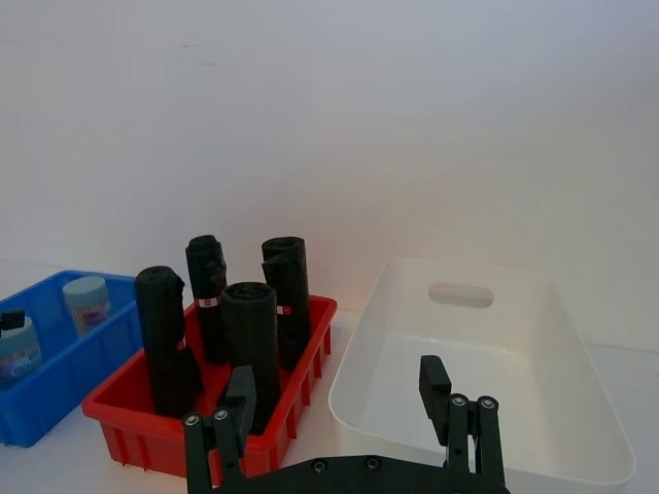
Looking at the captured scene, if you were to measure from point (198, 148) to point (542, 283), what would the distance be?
1.614 feet

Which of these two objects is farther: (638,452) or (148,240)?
(148,240)

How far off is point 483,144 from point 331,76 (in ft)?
0.67

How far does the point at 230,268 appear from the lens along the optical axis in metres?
0.66

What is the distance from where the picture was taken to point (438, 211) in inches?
20.79

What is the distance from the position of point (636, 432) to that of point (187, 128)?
0.65 m

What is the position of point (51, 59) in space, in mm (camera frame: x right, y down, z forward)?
(-415, -284, 604)

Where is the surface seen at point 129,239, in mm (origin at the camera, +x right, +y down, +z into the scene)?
(-342, -14, 695)

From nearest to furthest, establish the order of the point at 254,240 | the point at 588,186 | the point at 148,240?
the point at 588,186, the point at 254,240, the point at 148,240

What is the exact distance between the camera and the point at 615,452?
0.850ft

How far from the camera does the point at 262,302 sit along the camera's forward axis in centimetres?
32.9

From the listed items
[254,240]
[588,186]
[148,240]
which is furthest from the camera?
[148,240]

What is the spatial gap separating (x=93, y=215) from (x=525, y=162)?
0.68 m

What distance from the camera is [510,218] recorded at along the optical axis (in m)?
0.51

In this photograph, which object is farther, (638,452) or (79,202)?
(79,202)

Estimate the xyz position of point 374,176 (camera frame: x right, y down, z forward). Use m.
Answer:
(0.061, -0.094, 0.536)

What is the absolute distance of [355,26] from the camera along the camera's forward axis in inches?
18.75

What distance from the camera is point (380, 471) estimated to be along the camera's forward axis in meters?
0.11

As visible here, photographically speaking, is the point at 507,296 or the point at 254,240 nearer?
the point at 507,296

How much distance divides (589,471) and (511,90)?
378mm

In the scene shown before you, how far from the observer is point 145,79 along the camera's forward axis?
0.58m

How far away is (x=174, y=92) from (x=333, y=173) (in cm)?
25.6

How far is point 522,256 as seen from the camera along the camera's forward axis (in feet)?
1.70
